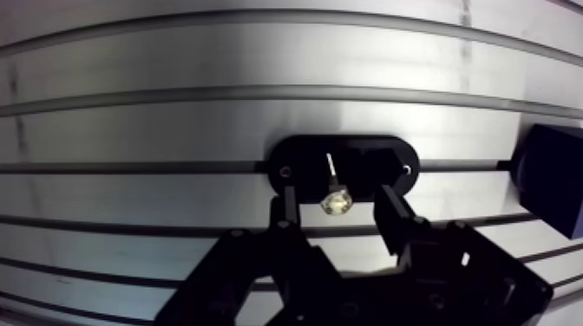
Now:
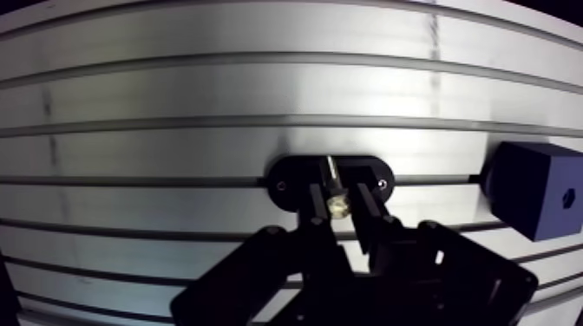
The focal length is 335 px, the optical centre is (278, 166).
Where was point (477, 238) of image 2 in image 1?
[504, 235]
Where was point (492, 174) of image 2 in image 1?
[524, 161]
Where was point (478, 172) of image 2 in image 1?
[509, 157]
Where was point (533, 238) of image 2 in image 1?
[570, 236]
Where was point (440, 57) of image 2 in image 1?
[471, 24]
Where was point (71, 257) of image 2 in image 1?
[47, 255]
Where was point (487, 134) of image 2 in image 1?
[519, 115]
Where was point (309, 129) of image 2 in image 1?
[320, 103]
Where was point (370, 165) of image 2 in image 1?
[392, 147]
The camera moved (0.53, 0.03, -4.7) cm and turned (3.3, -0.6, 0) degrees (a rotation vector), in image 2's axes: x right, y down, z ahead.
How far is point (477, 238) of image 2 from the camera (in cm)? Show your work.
Match in image 1: (504, 235)
Lens distortion: too large to triangulate
Estimated depth ≈ 28.9 cm
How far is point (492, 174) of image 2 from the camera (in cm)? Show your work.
Match in image 1: (524, 161)
Lens distortion: too large to triangulate
Estimated depth ≈ 26.3 cm
